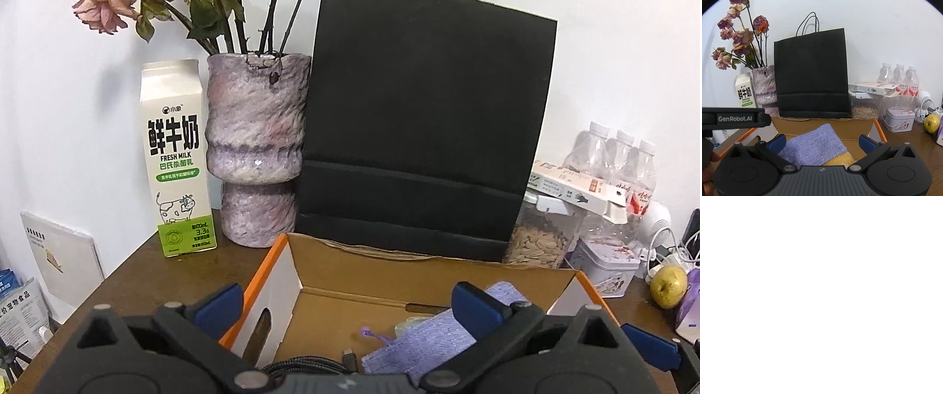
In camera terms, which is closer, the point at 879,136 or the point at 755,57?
the point at 879,136

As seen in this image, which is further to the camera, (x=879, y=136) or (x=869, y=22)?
(x=869, y=22)

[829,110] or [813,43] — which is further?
[829,110]

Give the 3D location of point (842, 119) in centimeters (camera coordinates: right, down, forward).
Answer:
(5.2, 2.9, 29.7)

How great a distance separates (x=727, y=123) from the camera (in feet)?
0.261

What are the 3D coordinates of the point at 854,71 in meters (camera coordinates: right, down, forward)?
(0.127, -0.150, 0.415)

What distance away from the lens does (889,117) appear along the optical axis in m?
0.331

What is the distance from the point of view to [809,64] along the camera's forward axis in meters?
0.329

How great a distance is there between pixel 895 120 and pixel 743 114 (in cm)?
38.3

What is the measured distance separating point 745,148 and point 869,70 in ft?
1.484

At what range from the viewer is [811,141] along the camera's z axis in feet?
0.729

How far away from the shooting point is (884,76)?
0.367m

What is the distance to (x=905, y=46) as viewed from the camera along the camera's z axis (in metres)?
0.319

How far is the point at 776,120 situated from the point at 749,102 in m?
0.171

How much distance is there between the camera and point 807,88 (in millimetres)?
359

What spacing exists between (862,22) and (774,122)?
50.7 cm

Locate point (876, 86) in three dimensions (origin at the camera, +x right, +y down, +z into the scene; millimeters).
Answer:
(153, -64, 292)

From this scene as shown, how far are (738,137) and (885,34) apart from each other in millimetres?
726

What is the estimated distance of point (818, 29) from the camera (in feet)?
1.209

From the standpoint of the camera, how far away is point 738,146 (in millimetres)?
69

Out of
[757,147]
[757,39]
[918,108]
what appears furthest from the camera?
[918,108]

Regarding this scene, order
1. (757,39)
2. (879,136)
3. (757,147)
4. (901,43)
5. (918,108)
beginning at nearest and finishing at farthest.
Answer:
1. (757,147)
2. (879,136)
3. (757,39)
4. (901,43)
5. (918,108)

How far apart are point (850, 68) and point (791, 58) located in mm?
227
